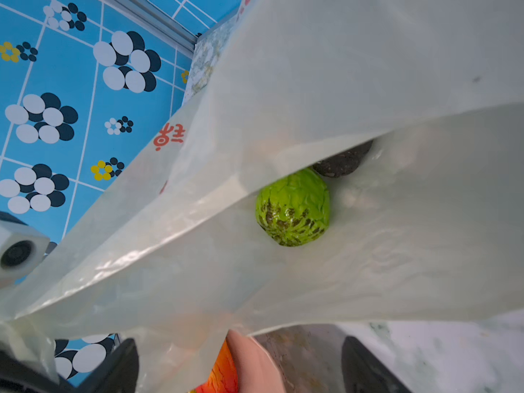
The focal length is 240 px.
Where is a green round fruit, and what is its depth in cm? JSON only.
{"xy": [292, 204], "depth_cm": 20.1}
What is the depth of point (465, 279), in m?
0.157
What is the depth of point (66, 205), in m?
0.566
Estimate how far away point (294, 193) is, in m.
0.203
